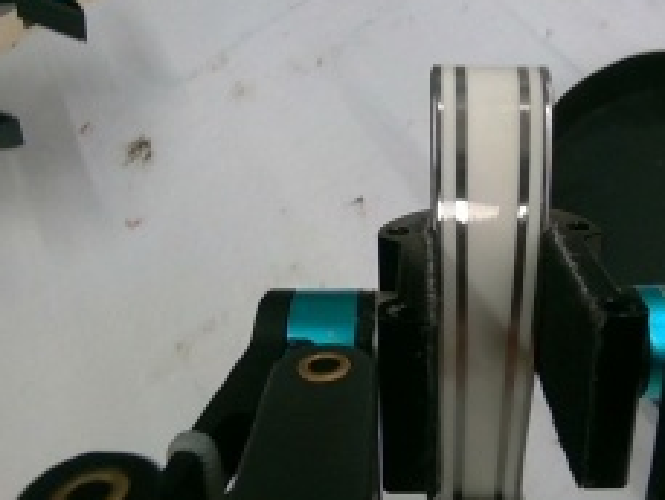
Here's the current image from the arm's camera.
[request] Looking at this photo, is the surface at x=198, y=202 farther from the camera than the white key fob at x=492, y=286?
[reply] Yes.
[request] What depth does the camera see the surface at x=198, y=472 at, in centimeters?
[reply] Close to 6.4 cm.
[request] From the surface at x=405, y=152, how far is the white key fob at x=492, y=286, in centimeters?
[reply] It's about 26.6 cm.
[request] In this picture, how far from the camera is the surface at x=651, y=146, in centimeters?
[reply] 30.5 cm, roughly.
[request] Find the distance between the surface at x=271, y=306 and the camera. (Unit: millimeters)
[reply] I'd say 86 mm.
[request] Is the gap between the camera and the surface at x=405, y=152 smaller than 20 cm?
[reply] No.
